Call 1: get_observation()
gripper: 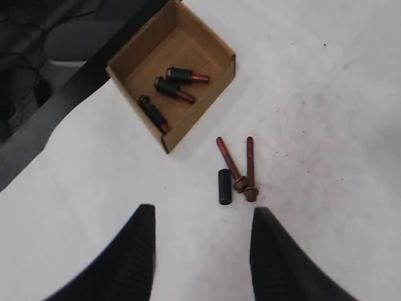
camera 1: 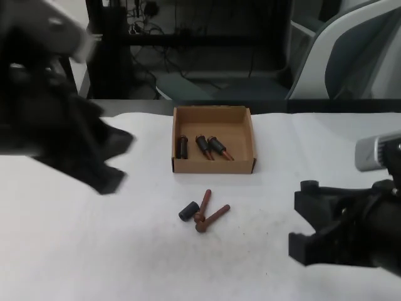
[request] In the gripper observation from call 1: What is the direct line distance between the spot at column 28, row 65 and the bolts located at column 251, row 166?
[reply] 145.7 cm.
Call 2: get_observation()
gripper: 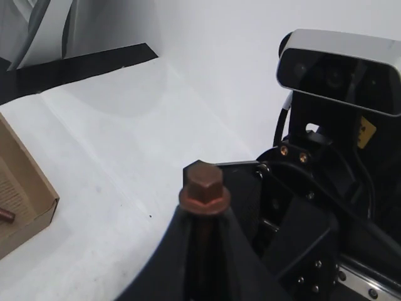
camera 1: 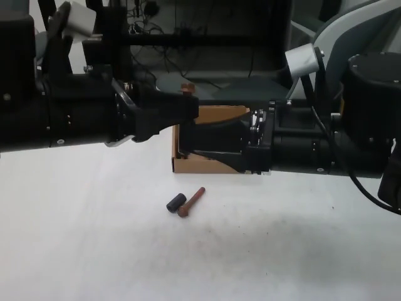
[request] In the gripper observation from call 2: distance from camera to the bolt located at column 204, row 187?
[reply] 9.9 cm.
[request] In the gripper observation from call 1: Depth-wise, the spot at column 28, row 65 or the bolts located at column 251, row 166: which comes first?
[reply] The bolts located at column 251, row 166.
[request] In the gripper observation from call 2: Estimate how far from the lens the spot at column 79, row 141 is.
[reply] 47.2 cm.
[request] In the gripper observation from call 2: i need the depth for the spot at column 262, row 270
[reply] 8.0 cm.
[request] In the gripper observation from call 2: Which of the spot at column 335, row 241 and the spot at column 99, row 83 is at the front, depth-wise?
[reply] The spot at column 335, row 241.
